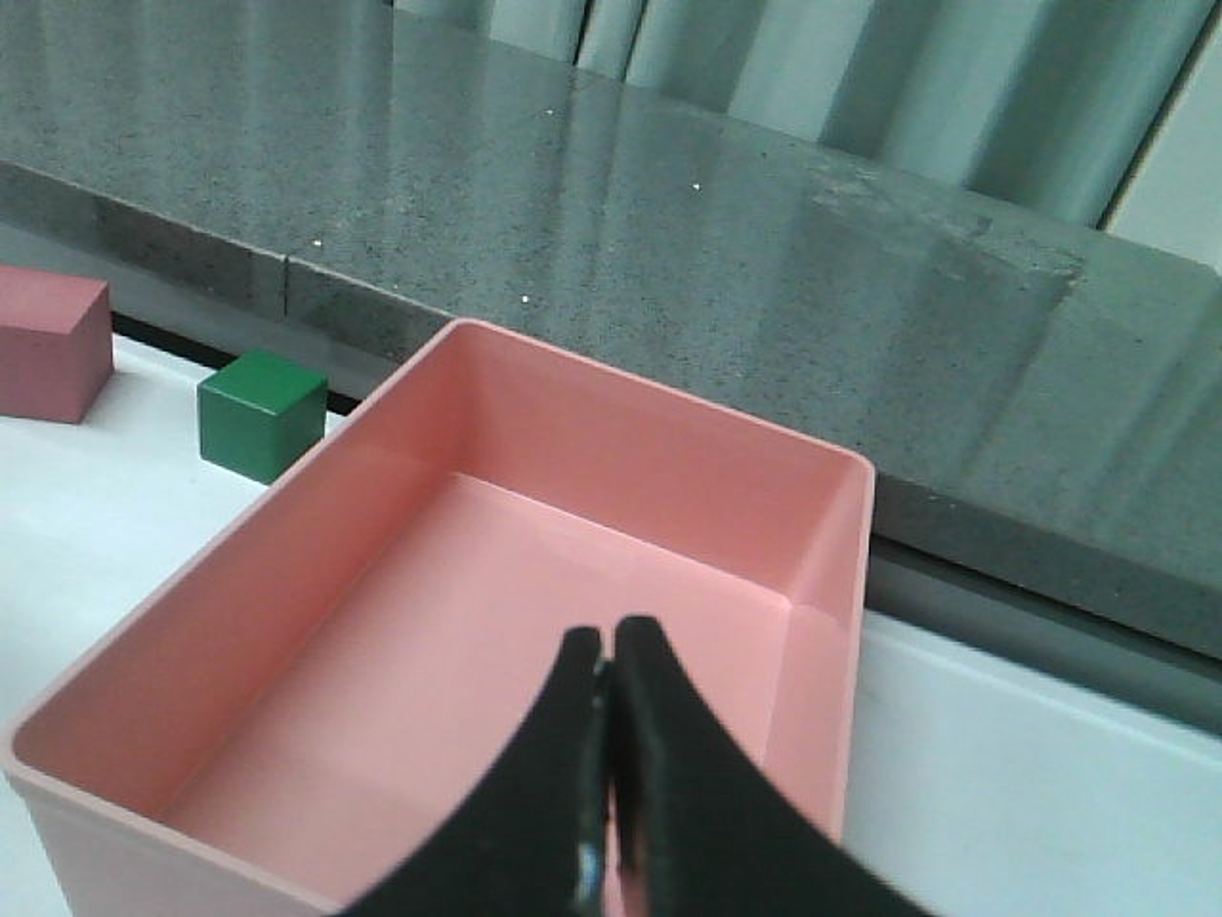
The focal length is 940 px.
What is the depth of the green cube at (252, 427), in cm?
52.5
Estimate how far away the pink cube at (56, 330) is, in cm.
53.8
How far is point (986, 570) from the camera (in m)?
0.514
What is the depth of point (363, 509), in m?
0.456
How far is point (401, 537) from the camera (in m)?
0.505
